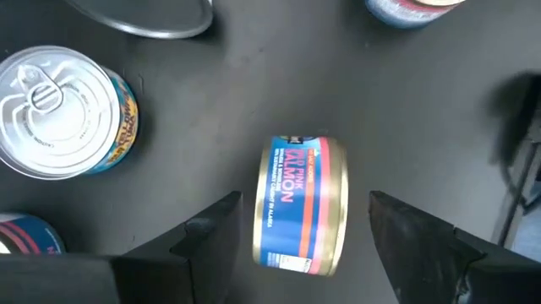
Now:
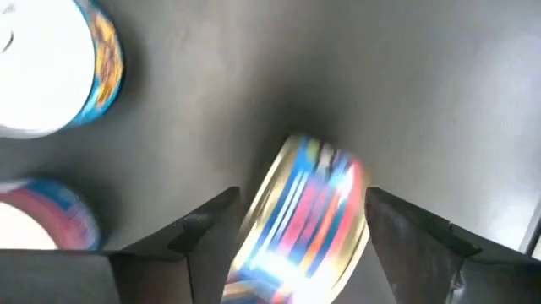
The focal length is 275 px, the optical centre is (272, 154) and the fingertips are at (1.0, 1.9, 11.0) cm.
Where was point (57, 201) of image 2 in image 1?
[37, 237]
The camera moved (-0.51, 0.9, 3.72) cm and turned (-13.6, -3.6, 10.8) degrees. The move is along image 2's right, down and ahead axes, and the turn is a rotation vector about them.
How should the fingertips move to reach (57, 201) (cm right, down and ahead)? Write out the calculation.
In image 1: (37, 237)
Lens distortion: small
With the camera's turn undone = (37, 237) rotated by (13.6, 3.6, -10.8) degrees = (89, 204)
Disparity in x = 89 - 57 = 32 px
Pixels from centre = 89 - 272 = -183 px
Depth = (focal length × move right - pixels from centre × move ahead) / disparity = (275 × (-0.51) - (-183) × 3.72) / 32 = (-140.25 - (-680.76)) / 32 = 540.51 / 32 = 16.9 cm
Right of the camera ≈ -13.5 cm
Down from the camera ≈ 2.9 cm
From the fingertips = (right, down, depth) - fingertips = (-13.5, 2.9, 16.9) - (1.0, 1.9, 11.0) = (-14.5, 1.0, 5.9) cm
Between the fingers? no
